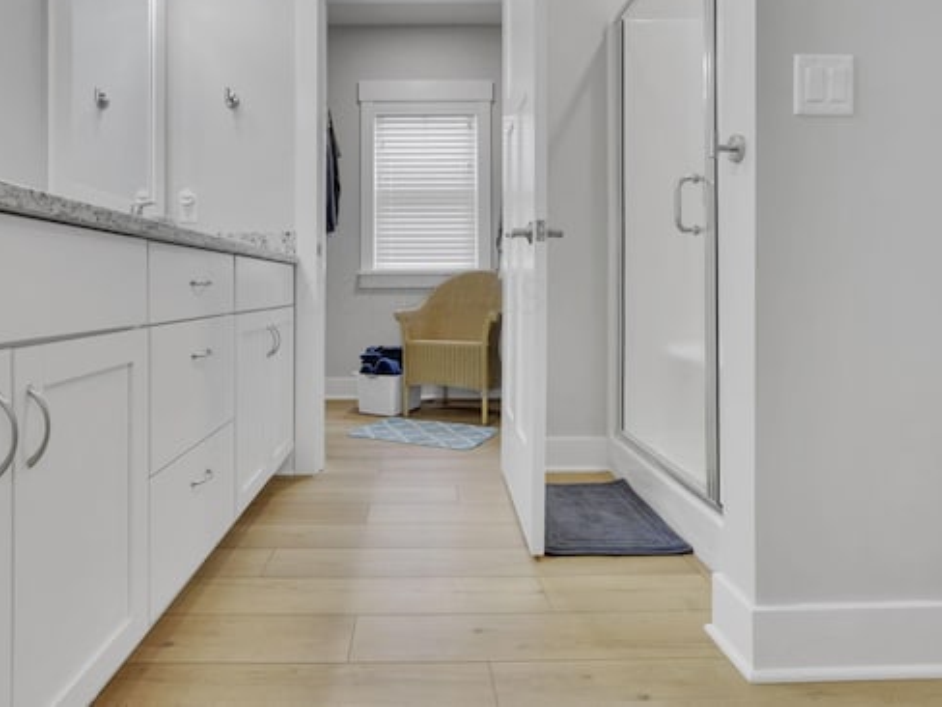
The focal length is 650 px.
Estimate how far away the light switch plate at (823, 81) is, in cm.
122.5
